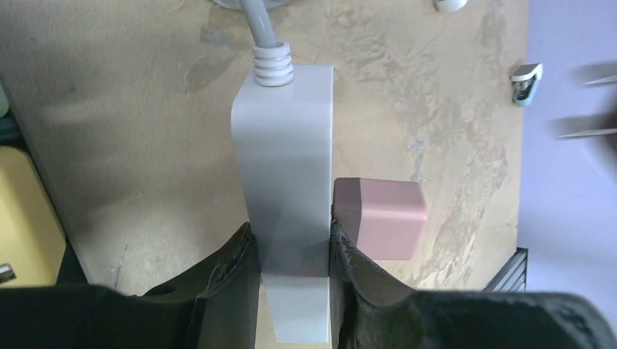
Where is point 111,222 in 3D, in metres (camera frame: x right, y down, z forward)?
(-0.103, 0.023, 0.158)

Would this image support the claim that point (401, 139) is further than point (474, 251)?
No

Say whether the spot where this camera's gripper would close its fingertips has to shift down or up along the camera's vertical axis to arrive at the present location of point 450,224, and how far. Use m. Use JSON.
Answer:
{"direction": "down", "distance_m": 0.037}

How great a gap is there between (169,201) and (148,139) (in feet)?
0.117

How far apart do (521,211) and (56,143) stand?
2.360 ft

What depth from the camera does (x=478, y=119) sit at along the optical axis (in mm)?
428

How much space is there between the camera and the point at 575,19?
1.597 ft

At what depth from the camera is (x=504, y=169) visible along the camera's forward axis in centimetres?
51.8

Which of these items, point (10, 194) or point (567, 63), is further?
point (567, 63)

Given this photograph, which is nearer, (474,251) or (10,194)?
(10,194)

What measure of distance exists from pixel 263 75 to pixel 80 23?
10.4 centimetres

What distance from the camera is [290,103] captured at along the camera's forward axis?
9.5 cm

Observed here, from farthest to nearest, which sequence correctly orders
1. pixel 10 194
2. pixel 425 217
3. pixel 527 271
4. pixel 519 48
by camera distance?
1. pixel 527 271
2. pixel 519 48
3. pixel 425 217
4. pixel 10 194

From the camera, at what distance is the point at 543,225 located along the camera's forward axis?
0.597 meters

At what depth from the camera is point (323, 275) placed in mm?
138

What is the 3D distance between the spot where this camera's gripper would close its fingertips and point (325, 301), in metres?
0.038

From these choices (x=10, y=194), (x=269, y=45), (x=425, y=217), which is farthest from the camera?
(x=425, y=217)

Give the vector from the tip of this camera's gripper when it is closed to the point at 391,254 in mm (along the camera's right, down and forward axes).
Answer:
(48, 14, 11)

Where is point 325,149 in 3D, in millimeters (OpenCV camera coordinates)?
(4, -9, 98)

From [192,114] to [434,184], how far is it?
289 mm

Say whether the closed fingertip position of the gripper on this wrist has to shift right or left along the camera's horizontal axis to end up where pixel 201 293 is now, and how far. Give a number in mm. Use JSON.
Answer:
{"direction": "left", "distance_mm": 18}

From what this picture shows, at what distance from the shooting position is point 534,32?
0.523 m

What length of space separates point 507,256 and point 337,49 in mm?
550

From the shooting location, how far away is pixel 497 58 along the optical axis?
44.5cm

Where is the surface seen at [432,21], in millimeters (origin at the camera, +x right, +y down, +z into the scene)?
(125, -164, 326)

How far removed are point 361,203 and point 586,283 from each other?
2.198ft

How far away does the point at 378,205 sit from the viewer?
0.146m
